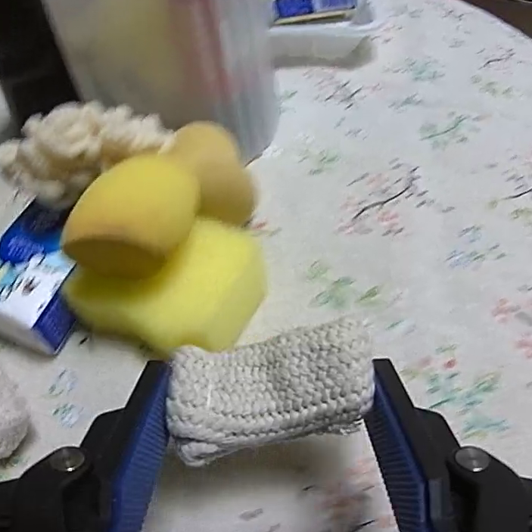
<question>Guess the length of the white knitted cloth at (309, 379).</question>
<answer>0.048 metres</answer>
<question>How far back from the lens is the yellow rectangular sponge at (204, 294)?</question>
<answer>0.162 metres</answer>
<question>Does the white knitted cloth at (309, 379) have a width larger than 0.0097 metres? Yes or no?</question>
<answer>yes</answer>
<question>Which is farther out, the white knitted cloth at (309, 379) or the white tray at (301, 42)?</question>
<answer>the white tray</answer>
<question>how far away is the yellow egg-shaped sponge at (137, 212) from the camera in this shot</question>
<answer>0.144 metres</answer>
